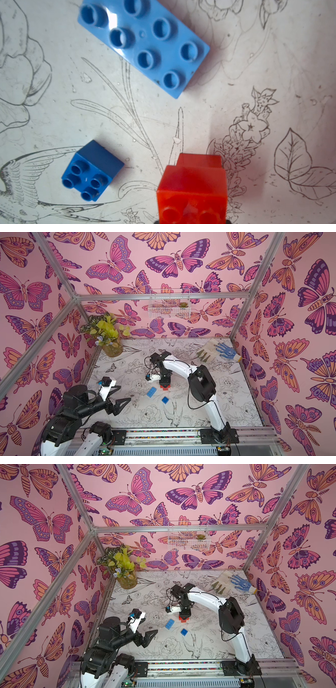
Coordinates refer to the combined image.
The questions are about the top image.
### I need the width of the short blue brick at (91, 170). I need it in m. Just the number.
0.031

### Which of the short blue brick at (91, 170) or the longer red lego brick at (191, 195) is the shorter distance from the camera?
longer red lego brick

